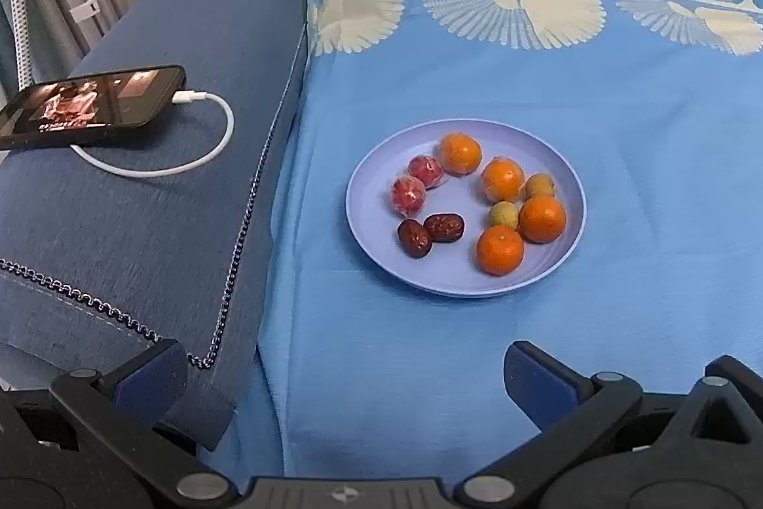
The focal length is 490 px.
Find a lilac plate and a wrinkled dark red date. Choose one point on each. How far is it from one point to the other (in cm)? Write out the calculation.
Lilac plate: pixel (448, 269), depth ≈ 37.0 cm
Wrinkled dark red date: pixel (416, 242), depth ≈ 37.4 cm
Gap across the image ≈ 3.3 cm
Depth gap = 37.4 - 37.0 = 0.4 cm
Distance = √(gap across the image² + depth gap²) = √(3.3² + 0.4²) = 3.3 cm
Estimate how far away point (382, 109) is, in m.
0.524
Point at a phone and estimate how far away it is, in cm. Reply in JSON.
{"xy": [99, 107], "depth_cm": 29.8}
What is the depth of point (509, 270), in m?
0.351
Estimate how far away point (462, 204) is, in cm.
41.1
